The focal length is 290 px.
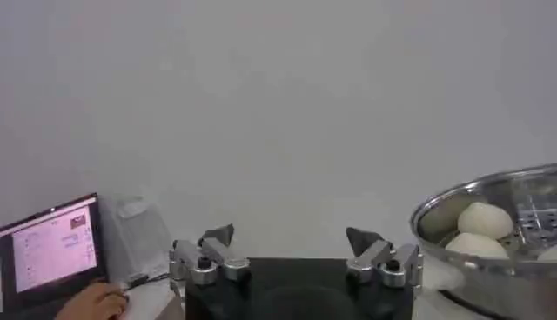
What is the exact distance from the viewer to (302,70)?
67.0cm

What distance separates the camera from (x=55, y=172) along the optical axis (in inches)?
32.05

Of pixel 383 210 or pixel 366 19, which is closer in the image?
pixel 366 19

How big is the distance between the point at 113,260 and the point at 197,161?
1.305ft

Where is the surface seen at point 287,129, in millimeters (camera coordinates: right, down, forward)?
(27, -75, 697)

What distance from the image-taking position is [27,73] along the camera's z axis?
787mm

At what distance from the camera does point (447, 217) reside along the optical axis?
0.493 meters

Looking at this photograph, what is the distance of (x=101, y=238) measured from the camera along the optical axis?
788 millimetres

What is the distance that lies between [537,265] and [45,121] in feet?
3.460

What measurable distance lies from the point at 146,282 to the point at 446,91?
81.4cm

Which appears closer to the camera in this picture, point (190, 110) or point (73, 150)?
point (190, 110)

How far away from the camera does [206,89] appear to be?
713mm

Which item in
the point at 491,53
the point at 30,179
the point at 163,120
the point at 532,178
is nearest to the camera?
the point at 532,178

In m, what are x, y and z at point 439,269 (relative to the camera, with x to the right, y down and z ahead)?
(0.194, 0.129, 0.338)

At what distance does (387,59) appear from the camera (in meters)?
0.636

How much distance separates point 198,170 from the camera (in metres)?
0.748

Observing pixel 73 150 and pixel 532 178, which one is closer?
pixel 532 178

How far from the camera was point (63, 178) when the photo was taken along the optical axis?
2.666 ft

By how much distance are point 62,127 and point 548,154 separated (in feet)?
3.946

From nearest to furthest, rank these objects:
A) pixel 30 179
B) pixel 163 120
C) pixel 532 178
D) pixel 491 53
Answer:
pixel 532 178, pixel 491 53, pixel 163 120, pixel 30 179

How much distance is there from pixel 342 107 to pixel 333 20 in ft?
0.637

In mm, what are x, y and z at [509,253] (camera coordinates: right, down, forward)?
(327, 131, 400)

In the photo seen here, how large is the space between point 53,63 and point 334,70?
0.747 meters
